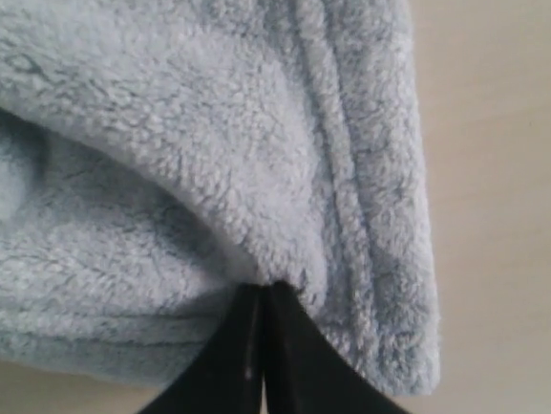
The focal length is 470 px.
The surface at (371, 267) lies at roughly 4.4 in from the camera.
Going straight from the surface at (538, 120) to the towel located at (201, 156) covers 3.1 in.
In camera coordinates, the surface at (526, 194) has a depth of 4.6 in.
The surface at (371, 267) lies at a distance from the surface at (180, 124) of about 2.2 in.
